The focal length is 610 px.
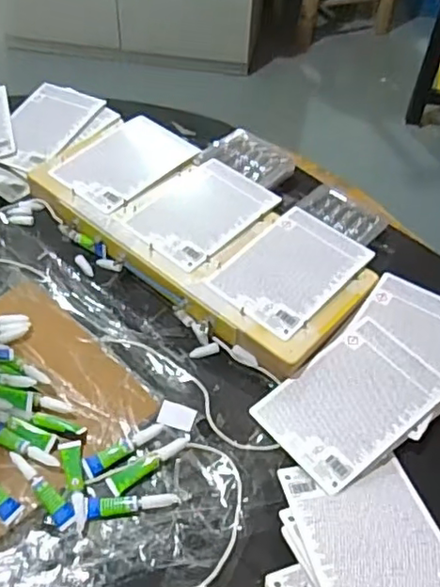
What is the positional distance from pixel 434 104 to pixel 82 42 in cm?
144.8

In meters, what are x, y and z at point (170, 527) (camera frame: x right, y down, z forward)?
(-0.043, 0.206, 0.525)

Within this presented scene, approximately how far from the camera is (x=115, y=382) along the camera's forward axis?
0.61 metres

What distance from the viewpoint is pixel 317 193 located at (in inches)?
32.24

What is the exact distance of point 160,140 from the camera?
2.677 ft

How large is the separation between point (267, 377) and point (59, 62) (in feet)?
7.73

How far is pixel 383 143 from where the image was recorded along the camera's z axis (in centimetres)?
226.1

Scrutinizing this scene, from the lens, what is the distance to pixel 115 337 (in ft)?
2.13

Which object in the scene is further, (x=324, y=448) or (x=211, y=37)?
(x=211, y=37)

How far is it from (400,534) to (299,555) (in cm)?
8.7

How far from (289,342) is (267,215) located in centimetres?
18.9

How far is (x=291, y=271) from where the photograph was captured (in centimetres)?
68.0

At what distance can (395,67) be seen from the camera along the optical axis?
2521 millimetres

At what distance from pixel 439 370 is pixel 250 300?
0.664 ft

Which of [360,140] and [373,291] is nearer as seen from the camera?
[373,291]

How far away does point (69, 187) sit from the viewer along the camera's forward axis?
0.75 m

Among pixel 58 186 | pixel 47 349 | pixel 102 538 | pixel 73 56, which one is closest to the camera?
pixel 102 538

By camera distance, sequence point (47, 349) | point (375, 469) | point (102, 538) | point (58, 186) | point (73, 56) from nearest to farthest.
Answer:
point (102, 538) < point (375, 469) < point (47, 349) < point (58, 186) < point (73, 56)

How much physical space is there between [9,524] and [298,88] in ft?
7.17

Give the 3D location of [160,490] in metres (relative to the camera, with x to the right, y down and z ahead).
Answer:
(-0.054, 0.179, 0.544)

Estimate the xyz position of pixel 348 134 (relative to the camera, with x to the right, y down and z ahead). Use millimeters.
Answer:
(470, -580, 2273)

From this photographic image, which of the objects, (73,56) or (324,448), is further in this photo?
(73,56)

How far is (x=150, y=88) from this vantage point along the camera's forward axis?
2.54 meters
